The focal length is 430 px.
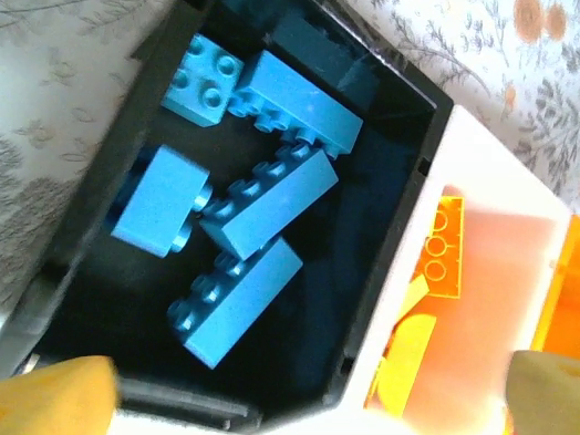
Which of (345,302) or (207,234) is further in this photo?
(207,234)

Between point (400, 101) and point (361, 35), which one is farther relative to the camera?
point (400, 101)

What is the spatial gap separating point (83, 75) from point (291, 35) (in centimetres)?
9.1

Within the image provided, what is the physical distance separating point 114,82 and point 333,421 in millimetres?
174

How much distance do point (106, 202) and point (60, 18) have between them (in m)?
0.106

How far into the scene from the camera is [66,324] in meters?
0.188

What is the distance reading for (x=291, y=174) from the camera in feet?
0.653

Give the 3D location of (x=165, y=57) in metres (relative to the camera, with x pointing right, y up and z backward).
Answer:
(-0.037, 0.047, -0.127)

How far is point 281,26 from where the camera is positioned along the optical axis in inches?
6.74

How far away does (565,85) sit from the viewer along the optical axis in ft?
1.222

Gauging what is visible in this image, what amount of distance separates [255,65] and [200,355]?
0.426ft

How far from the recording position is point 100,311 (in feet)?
0.646

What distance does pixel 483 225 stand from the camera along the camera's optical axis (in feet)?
0.902

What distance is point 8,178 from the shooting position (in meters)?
0.177

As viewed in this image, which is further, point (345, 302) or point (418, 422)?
point (418, 422)

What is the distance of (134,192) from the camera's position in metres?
0.140

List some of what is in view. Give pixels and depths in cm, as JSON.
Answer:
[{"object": "black bin", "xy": [65, 282], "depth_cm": 12.1}, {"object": "white bin", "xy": [496, 186], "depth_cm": 23.7}]

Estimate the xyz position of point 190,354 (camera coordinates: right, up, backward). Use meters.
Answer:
(-0.047, -0.065, -0.205)
